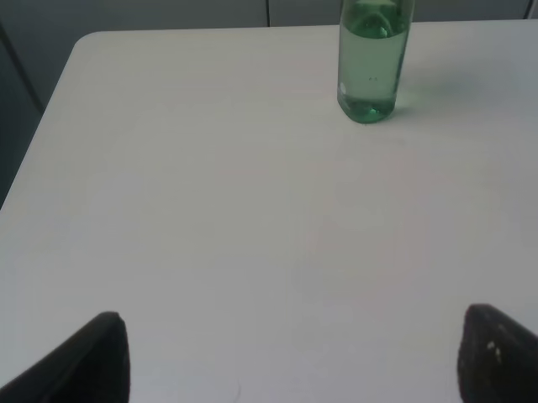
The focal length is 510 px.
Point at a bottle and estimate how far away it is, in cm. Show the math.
Pixel: (374, 25)
Edges: (339, 56), (401, 63)
Apparent size = sqrt((401 - 339)**2 + (63 - 56)**2) = 62 px
Real size ~ 6.0 cm
Distance = focal length * real size / apparent size = 510 * 6.0 / 62 = 49.4 cm
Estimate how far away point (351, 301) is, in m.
0.415
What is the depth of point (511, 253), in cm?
43.4
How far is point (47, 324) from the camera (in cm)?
41.0
